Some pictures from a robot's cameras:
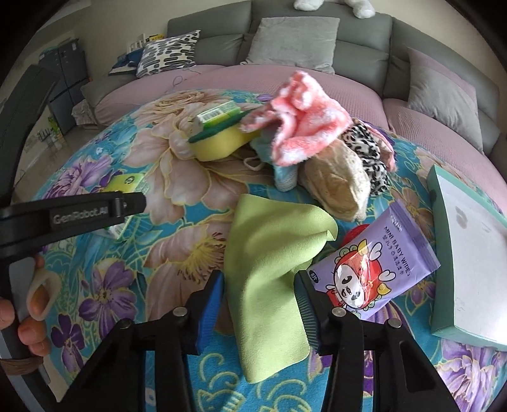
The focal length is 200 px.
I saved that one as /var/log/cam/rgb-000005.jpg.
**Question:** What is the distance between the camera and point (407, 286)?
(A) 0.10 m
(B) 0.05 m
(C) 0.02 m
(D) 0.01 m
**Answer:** (A)

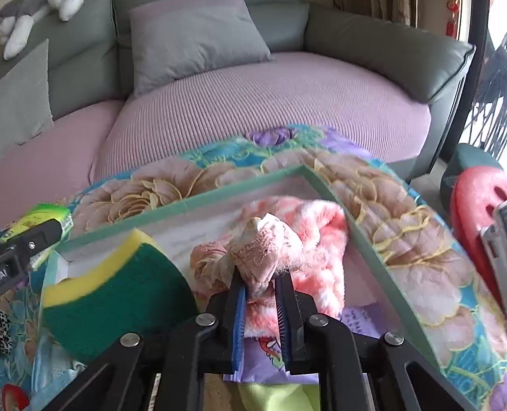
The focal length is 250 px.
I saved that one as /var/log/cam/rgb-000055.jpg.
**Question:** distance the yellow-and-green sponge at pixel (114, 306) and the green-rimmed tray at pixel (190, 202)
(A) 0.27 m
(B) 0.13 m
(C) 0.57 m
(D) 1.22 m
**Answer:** (B)

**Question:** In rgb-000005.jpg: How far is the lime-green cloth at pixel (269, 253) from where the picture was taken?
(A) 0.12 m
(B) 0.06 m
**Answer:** (A)

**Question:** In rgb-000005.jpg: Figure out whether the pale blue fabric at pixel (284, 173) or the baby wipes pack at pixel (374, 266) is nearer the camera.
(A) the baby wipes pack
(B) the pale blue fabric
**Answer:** (A)

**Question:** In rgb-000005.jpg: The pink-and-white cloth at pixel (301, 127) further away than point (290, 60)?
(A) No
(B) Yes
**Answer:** (A)

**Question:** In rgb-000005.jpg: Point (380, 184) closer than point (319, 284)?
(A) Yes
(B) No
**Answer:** (B)

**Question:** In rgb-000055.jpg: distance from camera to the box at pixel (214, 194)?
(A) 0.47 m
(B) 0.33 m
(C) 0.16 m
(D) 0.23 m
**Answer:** (D)

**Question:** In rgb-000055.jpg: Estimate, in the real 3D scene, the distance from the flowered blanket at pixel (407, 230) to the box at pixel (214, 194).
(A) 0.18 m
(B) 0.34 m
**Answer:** (A)

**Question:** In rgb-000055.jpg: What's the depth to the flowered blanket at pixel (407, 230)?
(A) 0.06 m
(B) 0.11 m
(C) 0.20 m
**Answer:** (C)

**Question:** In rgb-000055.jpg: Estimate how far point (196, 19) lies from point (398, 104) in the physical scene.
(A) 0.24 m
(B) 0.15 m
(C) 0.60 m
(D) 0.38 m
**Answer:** (C)

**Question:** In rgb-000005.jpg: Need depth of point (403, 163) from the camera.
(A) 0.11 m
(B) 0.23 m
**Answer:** (B)

